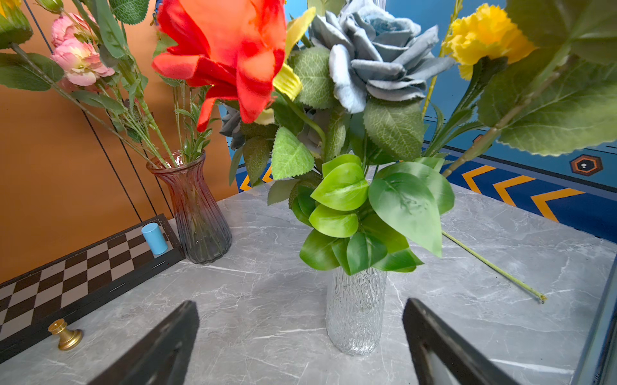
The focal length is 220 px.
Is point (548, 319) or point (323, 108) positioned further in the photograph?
point (548, 319)

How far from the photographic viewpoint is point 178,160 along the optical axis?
369 mm

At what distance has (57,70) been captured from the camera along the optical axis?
303mm

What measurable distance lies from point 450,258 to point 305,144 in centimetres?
43.1

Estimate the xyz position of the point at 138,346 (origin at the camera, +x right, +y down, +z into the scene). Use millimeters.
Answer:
(-51, 46, 67)

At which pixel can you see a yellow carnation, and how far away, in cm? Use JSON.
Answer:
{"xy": [484, 33], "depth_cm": 13.1}

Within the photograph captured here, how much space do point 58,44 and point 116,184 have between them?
30.4 cm

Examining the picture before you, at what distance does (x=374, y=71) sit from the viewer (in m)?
0.124

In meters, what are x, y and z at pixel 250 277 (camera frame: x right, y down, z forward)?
(-0.102, 0.165, 0.428)

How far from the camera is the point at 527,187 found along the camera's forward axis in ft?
1.882

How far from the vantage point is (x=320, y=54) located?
0.128 m

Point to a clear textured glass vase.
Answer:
(355, 310)

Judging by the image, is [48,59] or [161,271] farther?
[161,271]

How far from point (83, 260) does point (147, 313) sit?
20.3 centimetres

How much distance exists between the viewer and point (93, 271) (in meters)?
0.423

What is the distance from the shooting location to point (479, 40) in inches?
5.25

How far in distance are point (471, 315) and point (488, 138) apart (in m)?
0.329

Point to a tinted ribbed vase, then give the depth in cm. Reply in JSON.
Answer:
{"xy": [197, 217], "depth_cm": 42.7}

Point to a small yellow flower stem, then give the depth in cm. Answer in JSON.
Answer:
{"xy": [494, 266], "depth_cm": 40.5}

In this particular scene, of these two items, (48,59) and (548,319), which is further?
(548,319)

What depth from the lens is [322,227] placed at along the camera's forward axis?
6.40 inches
